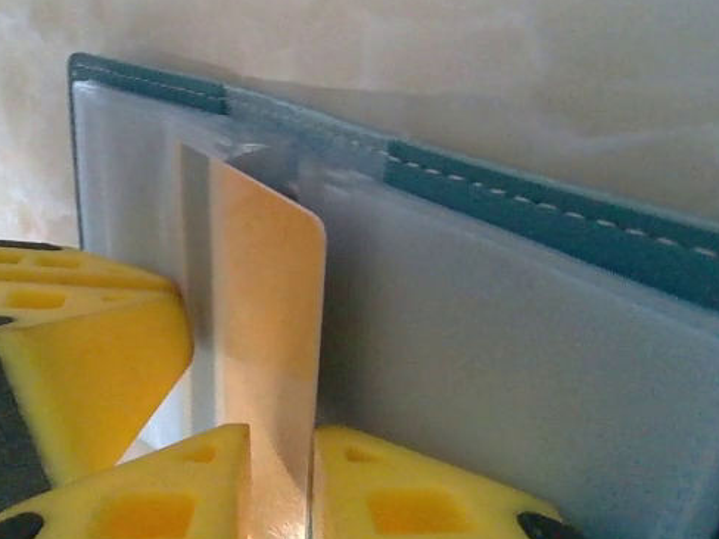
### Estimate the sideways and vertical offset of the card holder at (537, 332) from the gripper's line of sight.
Jog 0.028 m to the right and 0.034 m up.

